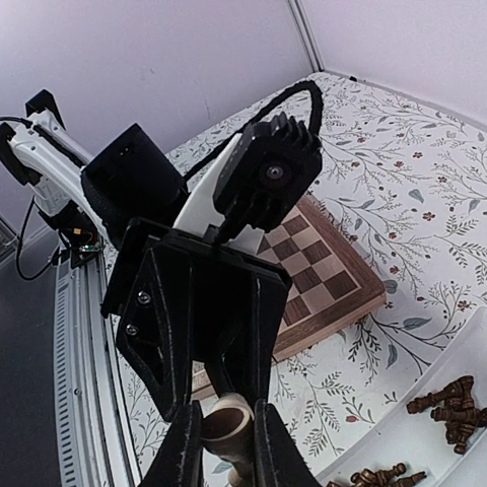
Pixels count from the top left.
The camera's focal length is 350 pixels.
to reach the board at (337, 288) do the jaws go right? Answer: Yes.
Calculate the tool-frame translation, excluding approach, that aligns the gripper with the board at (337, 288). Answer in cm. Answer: It's 12.7 cm right and 11.8 cm down in the gripper's frame.
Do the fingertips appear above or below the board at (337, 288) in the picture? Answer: In the picture, the fingertips are below the board at (337, 288).
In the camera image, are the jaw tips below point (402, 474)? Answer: No.
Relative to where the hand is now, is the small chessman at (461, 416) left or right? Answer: Right for the small chessman at (461, 416).
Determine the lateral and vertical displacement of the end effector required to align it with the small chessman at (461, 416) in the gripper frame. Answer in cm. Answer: You'd move 20.6 cm right and 14.6 cm down.
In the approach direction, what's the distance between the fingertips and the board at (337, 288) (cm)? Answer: Around 24.9 cm forward.
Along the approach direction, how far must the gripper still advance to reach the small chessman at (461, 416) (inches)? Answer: Estimated 3.0 in.
